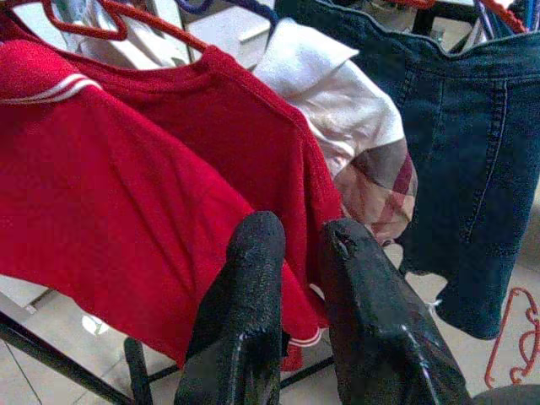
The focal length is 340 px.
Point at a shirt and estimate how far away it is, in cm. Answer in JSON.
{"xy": [306, 67], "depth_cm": 24.1}
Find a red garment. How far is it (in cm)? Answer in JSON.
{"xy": [119, 219], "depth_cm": 26.8}
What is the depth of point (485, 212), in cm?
35.4
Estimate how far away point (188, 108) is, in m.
0.23
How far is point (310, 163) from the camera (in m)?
0.23
